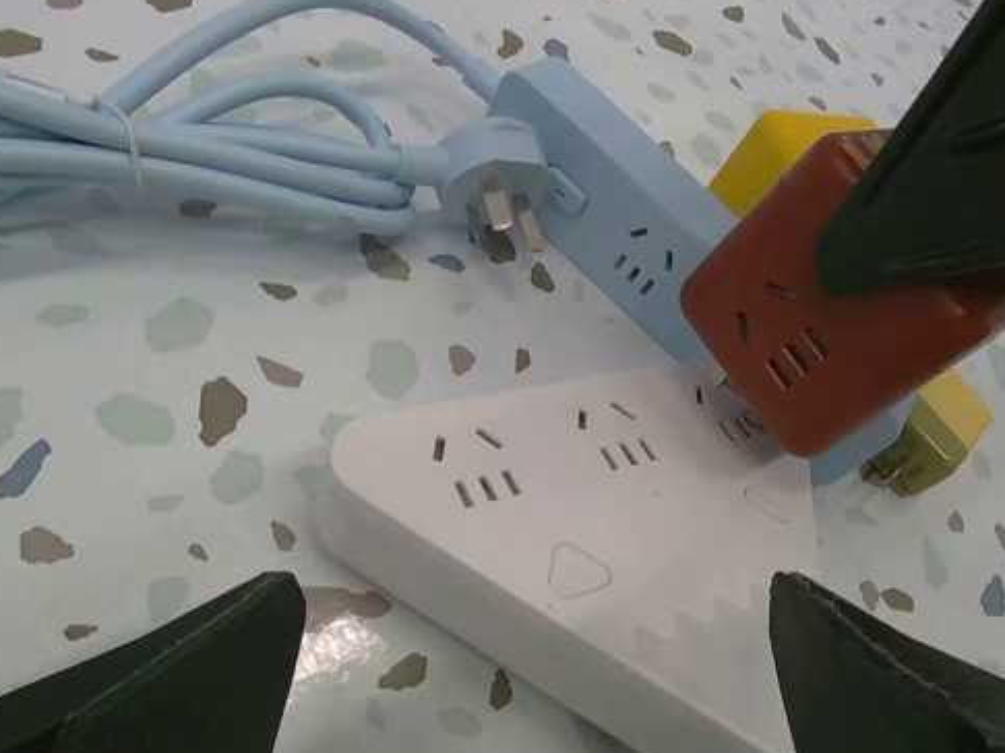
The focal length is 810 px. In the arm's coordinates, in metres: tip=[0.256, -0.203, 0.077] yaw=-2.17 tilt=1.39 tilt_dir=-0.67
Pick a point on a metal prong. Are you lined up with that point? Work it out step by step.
Metal prong: pixel (493, 193)
Spot straight below the gripper: (445, 683)
Error right in the picture ~ -0.004 m
Error up in the picture ~ 0.138 m
Picture right, in the arm's axes = (cos(yaw), sin(yaw)) = (cos(-2.17), sin(-2.17)) = (-0.564, -0.826)
Picture up, in the arm's axes = (-sin(yaw), cos(yaw)) = (0.826, -0.564)
Move = error right * picture right + error up * picture up = -0.004 * (-0.564, -0.826) + 0.138 * (0.826, -0.564) = (0.116, -0.075) m
Target = tip + move = (0.256, -0.203) + (0.116, -0.075) = (0.372, -0.278) m
Length of the move = sqrt(0.116**2 + (-0.075)**2) = 0.138 m
Lined up (within 0.02 m)? 0.138 >= 0.02, so no
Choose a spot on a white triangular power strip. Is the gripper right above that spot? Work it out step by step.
White triangular power strip: pixel (594, 528)
Spot straight below the gripper: (445, 683)
Error right in the picture ~ 0.024 m
Error up in the picture ~ 0.030 m
Picture right, in the arm's axes = (cos(yaw), sin(yaw)) = (cos(-2.17), sin(-2.17)) = (-0.564, -0.826)
Picture up, in the arm's axes = (-sin(yaw), cos(yaw)) = (0.826, -0.564)
Move = error right * picture right + error up * picture up = 0.024 * (-0.564, -0.826) + 0.030 * (0.826, -0.564) = (0.011, -0.037) m
Target = tip + move = (0.256, -0.203) + (0.011, -0.037) = (0.267, -0.240) m
Length of the move = sqrt(0.011**2 + (-0.037)**2) = 0.039 m
Lined up (within 0.02 m)? 0.039 >= 0.02, so no
